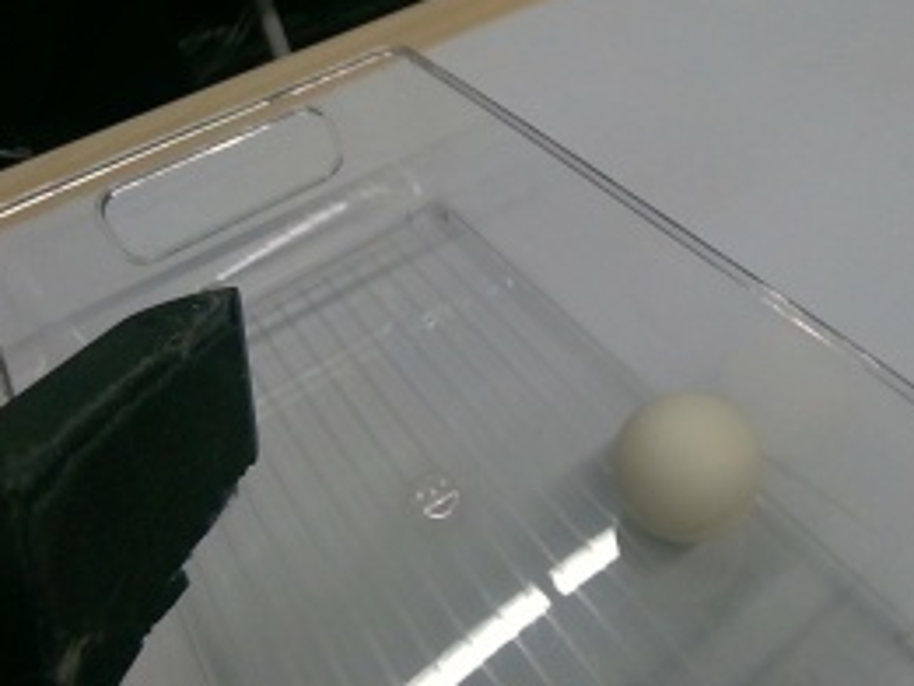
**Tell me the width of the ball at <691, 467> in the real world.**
3.9 cm

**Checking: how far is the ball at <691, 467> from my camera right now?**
19.8 cm

